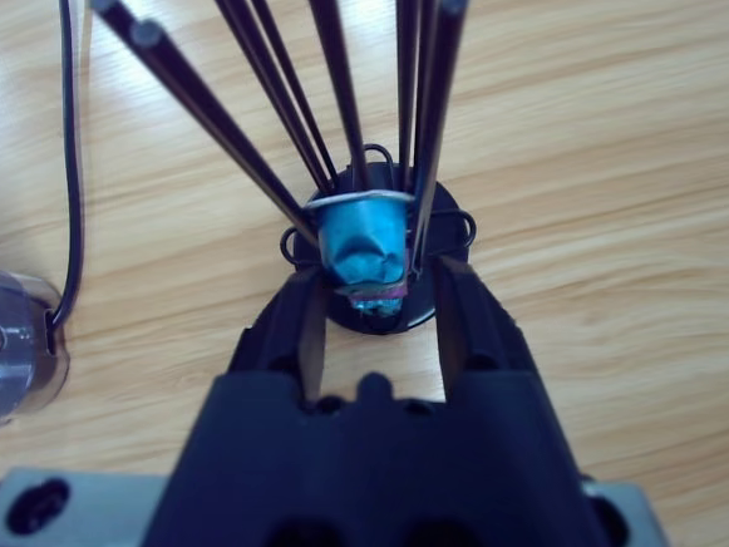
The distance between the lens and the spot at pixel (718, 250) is 22.2 centimetres.
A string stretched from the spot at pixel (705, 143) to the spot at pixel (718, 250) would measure 7.0 centimetres.
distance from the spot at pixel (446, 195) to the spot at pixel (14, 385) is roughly 28.0 centimetres
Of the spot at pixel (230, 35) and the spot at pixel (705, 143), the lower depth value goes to the spot at pixel (705, 143).
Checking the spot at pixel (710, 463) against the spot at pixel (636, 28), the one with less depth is the spot at pixel (710, 463).
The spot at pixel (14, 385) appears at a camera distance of 21.3 centimetres.
